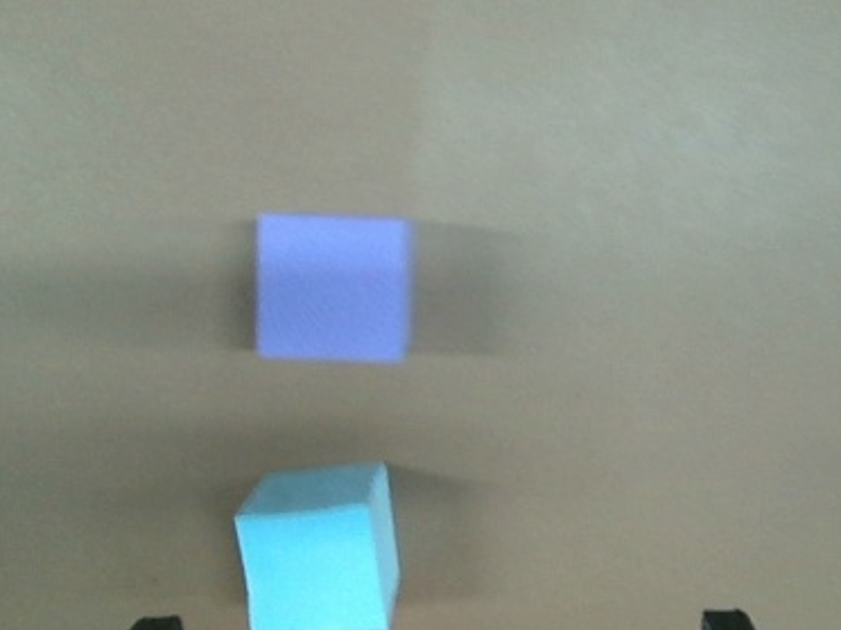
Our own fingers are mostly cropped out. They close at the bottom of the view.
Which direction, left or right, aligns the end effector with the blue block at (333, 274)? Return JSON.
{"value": "left"}
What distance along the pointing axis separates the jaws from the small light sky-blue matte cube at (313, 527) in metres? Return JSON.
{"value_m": 0.204}
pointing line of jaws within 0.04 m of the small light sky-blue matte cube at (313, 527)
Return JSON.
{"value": false}
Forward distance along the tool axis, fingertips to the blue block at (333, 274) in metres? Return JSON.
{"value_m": 0.203}
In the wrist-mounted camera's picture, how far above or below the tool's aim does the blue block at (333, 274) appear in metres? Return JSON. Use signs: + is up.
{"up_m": 0.052}
